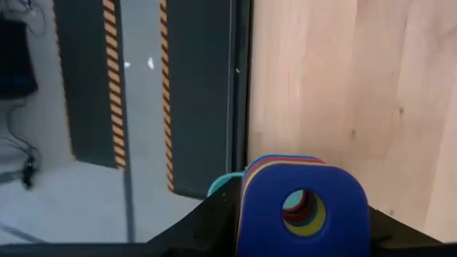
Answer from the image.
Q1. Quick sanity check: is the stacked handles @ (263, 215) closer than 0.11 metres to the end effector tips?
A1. Yes.

